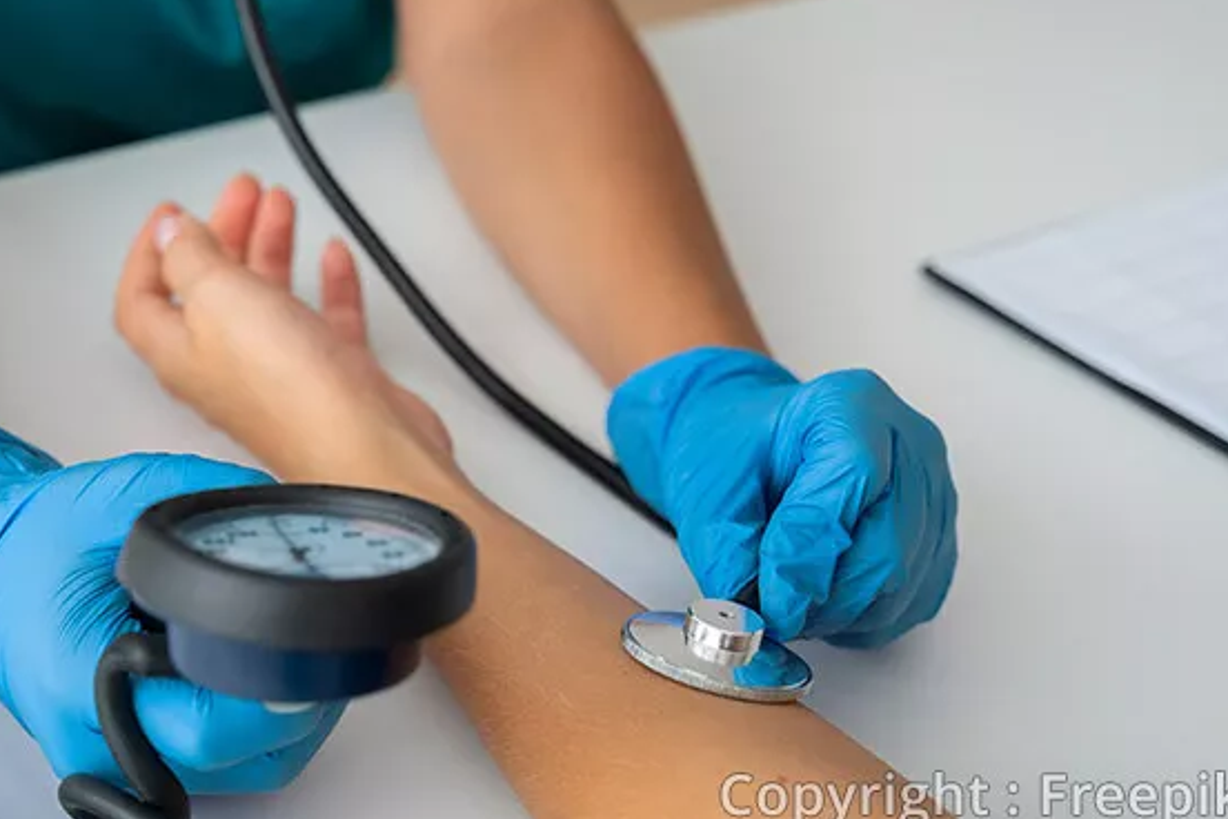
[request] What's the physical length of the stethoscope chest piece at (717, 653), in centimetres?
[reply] about 4.7 cm
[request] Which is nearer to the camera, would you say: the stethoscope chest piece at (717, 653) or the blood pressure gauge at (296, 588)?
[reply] the blood pressure gauge
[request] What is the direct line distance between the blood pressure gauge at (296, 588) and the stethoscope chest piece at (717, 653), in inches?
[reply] about 6.4 in
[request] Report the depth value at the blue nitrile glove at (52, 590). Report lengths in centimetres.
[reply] about 70.6 cm
